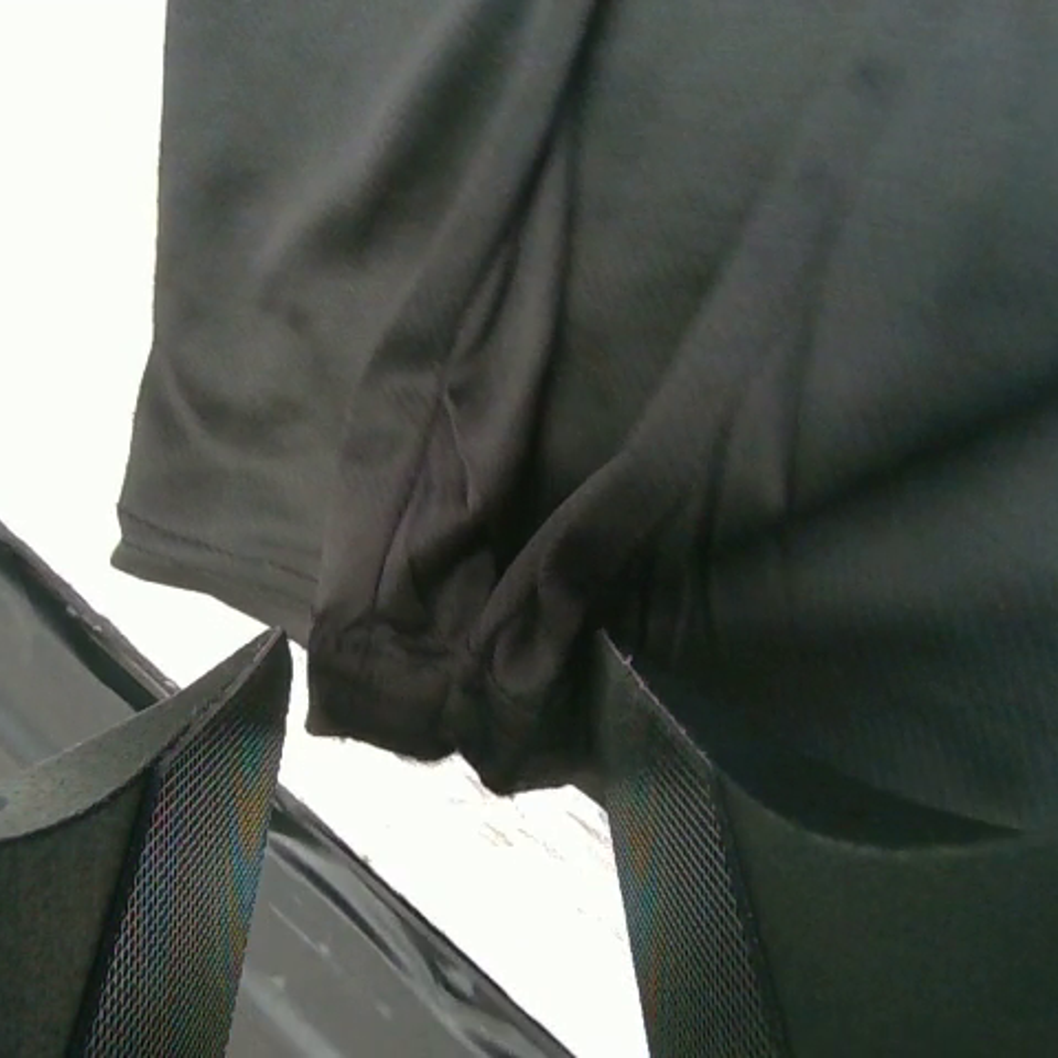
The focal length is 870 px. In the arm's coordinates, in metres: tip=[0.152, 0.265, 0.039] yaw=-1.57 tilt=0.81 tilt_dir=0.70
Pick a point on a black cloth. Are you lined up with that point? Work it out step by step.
Black cloth: pixel (706, 329)
Going straight down, the gripper lands at: (464, 634)
Offset right in the picture ≈ 0.037 m
Offset up in the picture ≈ 0.054 m
Picture right, in the arm's axes = (cos(yaw), sin(yaw)) = (cos(-1.57), sin(-1.57)) = (0.001, -1.000)
Picture up, in the arm's axes = (-sin(yaw), cos(yaw)) = (1.000, 0.001)
Move = offset right * picture right + offset up * picture up = 0.037 * (0.001, -1.000) + 0.054 * (1.000, 0.001) = (0.054, -0.037) m
Goal = tip + move = (0.152, 0.265) + (0.054, -0.037) = (0.206, 0.228) m
Distance to move = sqrt(0.054^2 + (-0.037)^2) = 0.065 m
Lined up (within 0.02 m)? 0.065 >= 0.02, so no
